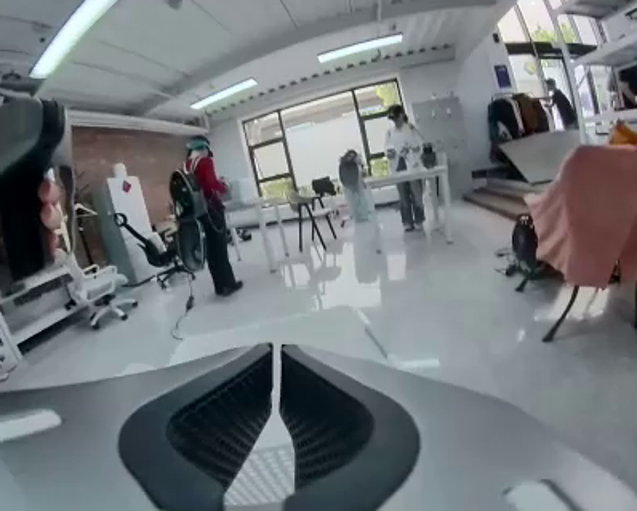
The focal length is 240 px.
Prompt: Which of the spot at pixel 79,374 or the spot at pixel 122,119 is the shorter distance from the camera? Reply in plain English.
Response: The spot at pixel 79,374, by the look of it.

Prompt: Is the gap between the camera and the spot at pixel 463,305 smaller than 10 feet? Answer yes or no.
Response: yes

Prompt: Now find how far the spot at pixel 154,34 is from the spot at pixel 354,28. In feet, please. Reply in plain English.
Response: The distance is about 7.8 feet.

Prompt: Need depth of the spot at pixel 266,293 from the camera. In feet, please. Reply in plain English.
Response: Close to 7.1 feet.

